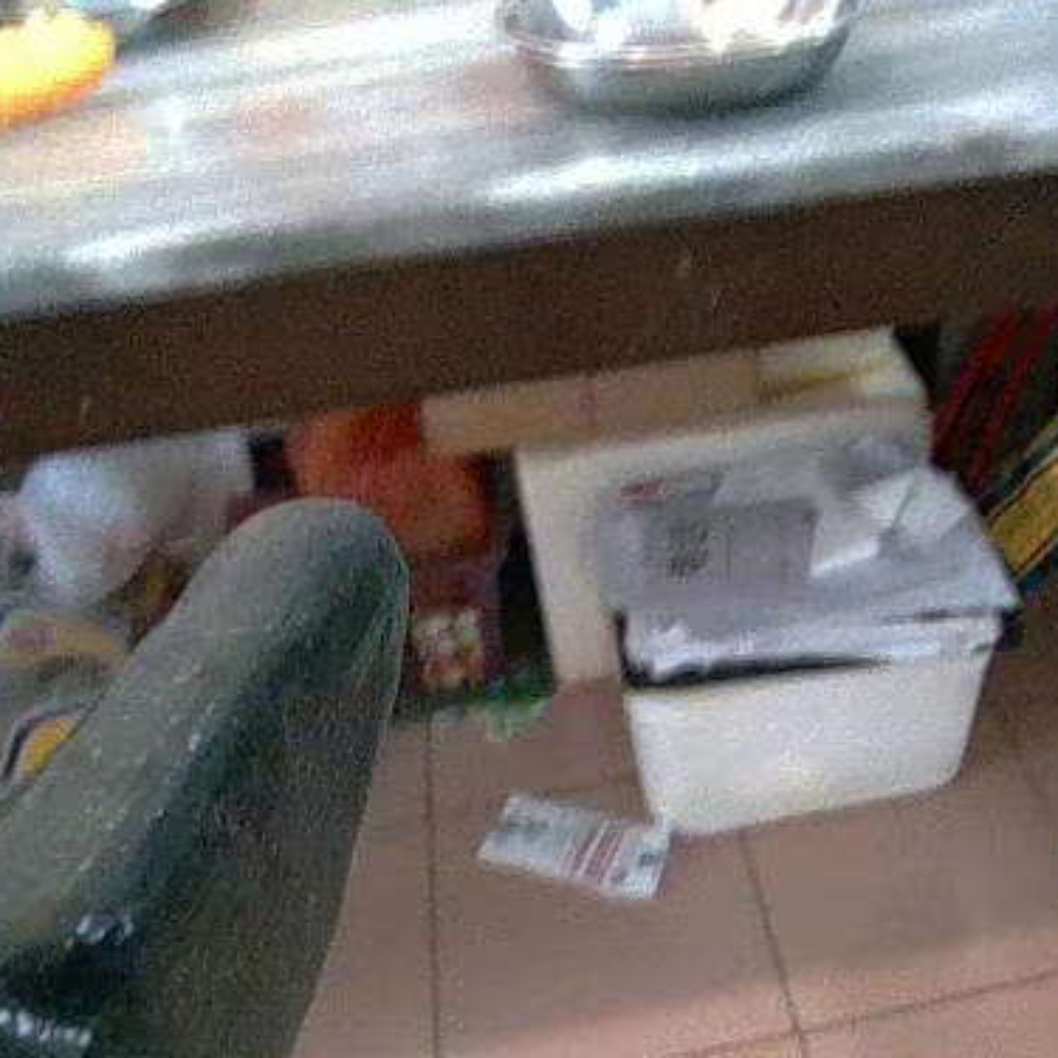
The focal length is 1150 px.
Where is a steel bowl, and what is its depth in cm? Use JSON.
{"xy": [734, 49], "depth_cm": 42.2}
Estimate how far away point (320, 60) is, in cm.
53.0
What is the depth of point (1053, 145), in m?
0.425
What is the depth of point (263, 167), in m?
0.416
